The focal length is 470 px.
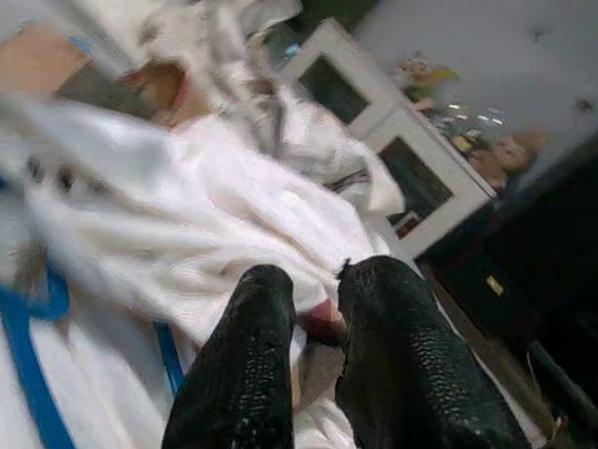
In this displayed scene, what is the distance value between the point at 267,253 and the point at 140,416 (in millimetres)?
94

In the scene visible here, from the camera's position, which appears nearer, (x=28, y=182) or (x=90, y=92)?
(x=28, y=182)

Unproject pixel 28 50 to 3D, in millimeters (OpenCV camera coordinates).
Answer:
(-159, -102, 264)

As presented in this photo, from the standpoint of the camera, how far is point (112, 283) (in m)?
0.188

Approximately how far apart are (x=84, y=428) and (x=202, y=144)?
0.594ft

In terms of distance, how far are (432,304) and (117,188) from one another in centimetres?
17.6

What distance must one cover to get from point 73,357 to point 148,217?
0.071 meters

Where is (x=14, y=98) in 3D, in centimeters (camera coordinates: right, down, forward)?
(-12.5, -5.5, 19.6)

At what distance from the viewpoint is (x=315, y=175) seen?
504 millimetres

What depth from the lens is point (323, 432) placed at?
0.800ft

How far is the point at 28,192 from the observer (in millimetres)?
198

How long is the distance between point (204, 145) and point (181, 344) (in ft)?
0.438

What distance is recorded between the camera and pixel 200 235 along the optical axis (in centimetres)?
22.2

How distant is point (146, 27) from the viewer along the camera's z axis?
57.4 cm

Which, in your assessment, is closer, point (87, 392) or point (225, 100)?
point (87, 392)

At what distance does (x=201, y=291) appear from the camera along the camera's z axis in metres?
0.213

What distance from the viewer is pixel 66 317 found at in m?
0.197

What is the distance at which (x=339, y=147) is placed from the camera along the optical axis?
500 mm

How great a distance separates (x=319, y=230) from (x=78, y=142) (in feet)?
0.579

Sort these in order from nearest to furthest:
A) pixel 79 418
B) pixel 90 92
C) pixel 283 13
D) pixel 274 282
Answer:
pixel 274 282, pixel 79 418, pixel 90 92, pixel 283 13

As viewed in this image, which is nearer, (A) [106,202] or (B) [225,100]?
(A) [106,202]

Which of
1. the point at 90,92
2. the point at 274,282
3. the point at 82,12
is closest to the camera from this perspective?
the point at 274,282

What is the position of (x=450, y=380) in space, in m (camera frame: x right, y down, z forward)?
(0.020, 0.020, 0.061)
